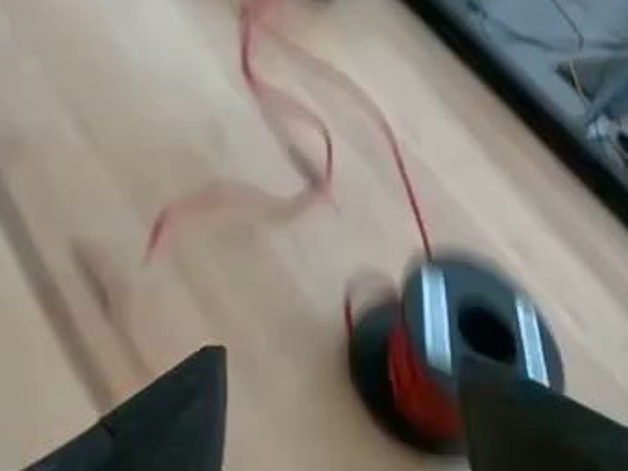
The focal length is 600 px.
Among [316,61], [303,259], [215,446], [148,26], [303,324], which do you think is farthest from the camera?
[316,61]

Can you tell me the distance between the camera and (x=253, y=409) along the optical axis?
0.594ft

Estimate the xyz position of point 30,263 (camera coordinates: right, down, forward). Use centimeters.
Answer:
(-8.7, 0.8, 17.9)

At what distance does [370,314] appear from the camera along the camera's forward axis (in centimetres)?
23.2

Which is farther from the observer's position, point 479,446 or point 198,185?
point 198,185

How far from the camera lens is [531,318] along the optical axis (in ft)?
0.691

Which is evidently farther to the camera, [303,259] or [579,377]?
[579,377]

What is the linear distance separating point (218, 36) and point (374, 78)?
10.3 cm

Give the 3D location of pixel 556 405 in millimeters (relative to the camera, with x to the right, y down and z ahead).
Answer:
(34, 24, 83)

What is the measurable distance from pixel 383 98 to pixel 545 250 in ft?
0.418

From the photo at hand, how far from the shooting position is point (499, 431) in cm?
8.8

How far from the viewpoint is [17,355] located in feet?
0.518

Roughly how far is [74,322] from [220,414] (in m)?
0.097

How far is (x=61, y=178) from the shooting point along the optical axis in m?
0.207

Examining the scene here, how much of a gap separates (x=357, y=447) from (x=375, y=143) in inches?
7.06

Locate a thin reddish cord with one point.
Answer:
[327,150]

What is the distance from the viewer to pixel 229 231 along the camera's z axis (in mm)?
228

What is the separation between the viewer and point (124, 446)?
0.066m
